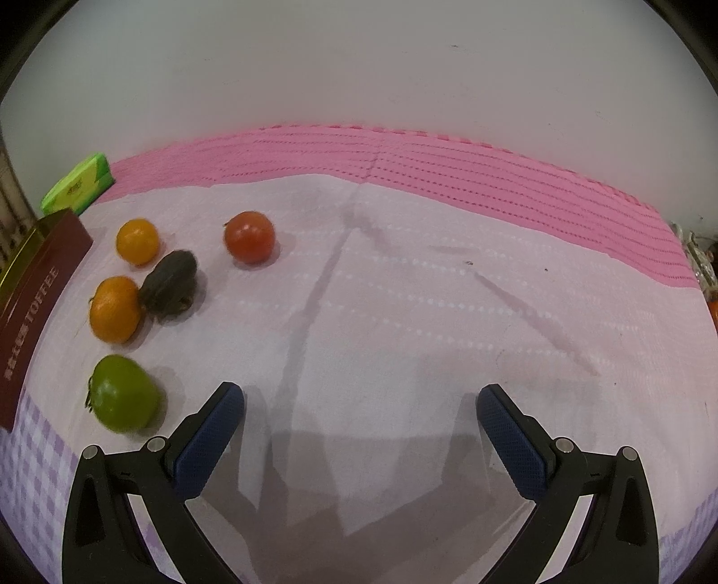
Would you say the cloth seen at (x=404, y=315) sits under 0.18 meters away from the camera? Yes.
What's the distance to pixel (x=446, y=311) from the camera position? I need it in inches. 5.2
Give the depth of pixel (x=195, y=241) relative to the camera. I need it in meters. 0.170
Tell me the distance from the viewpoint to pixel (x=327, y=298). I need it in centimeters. 13.3
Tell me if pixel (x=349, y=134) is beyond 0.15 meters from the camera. Yes.
